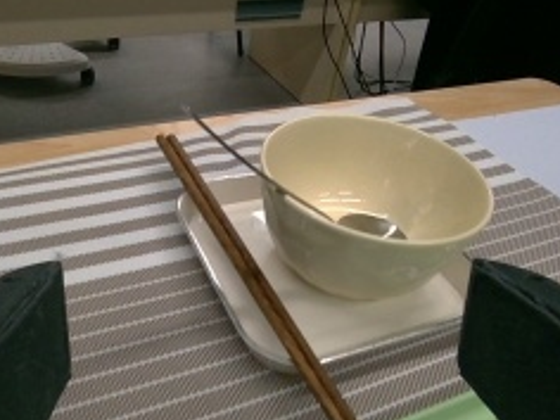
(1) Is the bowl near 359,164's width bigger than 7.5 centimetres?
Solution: Yes
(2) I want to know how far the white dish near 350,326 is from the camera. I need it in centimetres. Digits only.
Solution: 27.2
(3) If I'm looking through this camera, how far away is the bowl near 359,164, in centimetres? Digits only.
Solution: 31.4
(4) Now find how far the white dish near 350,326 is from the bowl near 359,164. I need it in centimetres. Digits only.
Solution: 10.4
